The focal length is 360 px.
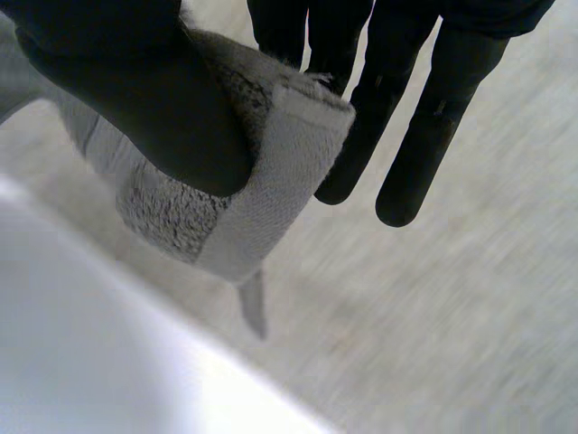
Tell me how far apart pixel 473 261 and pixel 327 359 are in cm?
25.0

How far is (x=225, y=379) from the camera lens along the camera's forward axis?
1.620 feet

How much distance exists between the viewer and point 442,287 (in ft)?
1.626

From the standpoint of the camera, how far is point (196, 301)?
56.8 cm

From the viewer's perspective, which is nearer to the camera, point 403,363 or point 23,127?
point 403,363

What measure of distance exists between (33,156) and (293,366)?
23.10 inches

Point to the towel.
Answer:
[272,173]

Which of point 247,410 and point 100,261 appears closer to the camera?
point 247,410

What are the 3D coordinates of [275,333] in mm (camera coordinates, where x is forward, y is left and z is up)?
(540, 15, -181)

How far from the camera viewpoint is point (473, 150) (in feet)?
1.620

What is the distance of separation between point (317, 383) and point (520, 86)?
1.673ft

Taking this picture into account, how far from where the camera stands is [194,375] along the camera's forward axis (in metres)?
0.463

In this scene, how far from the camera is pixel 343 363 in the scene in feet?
1.701

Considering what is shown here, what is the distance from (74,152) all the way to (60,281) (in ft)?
0.831

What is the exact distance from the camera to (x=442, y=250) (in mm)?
498

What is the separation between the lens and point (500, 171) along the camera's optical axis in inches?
19.13

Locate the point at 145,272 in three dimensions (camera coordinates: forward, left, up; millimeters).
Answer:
(588, 232, -97)

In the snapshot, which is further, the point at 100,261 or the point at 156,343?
the point at 100,261
